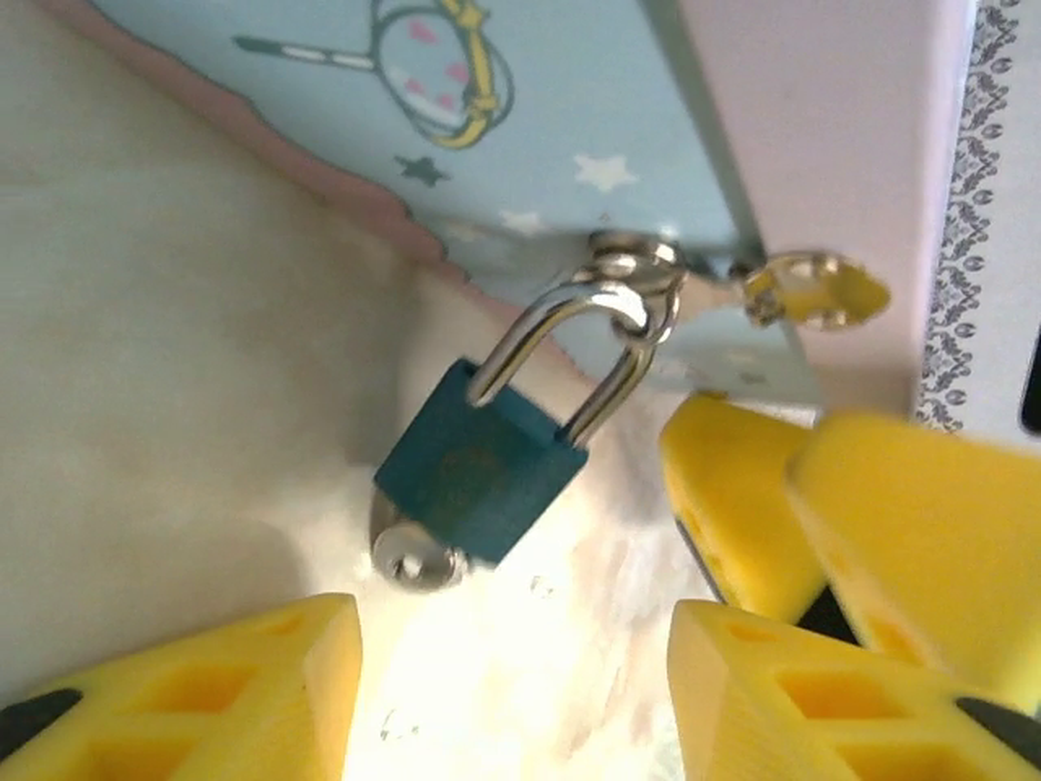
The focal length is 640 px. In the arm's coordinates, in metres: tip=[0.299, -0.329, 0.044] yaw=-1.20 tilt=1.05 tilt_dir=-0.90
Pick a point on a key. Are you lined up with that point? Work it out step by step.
Key: at (415, 562)
Going straight down, the gripper lands at: (401, 590)
Error right in the picture ≈ 0.002 m
Error up in the picture ≈ 0.005 m
Picture right, in the arm's axes = (cos(yaw), sin(yaw)) = (cos(-1.20), sin(-1.20)) = (0.362, -0.932)
Picture up, in the arm's axes = (-sin(yaw), cos(yaw)) = (0.932, 0.362)
Move = error right · picture right + error up · picture up = 0.002 · (0.362, -0.932) + 0.005 · (0.932, 0.362) = (0.005, 0.000) m
New position = tip + move = (0.299, -0.329) + (0.005, 0.000) = (0.304, -0.329) m
Length of the move = √(0.005² + 0.000²) = 0.005 m
Lined up (within 0.02 m)? 0.005 < 0.02, so yes
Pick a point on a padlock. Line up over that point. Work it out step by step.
Padlock: at (480, 472)
Going straight down, the gripper lands at: (401, 590)
Error right in the picture ≈ 0.000 m
Error up in the picture ≈ 0.022 m
Picture right, in the arm's axes = (cos(yaw), sin(yaw)) = (cos(-1.20), sin(-1.20)) = (0.362, -0.932)
Picture up, in the arm's axes = (-sin(yaw), cos(yaw)) = (0.932, 0.362)
Move = error right · picture right + error up · picture up = 0.000 · (0.362, -0.932) + 0.022 · (0.932, 0.362) = (0.021, 0.008) m
New position = tip + move = (0.299, -0.329) + (0.021, 0.008) = (0.320, -0.321) m
Length of the move = √(0.021² + 0.008²) = 0.022 m
Lined up already (within 0.02 m)? 0.022 ≥ 0.02, so no
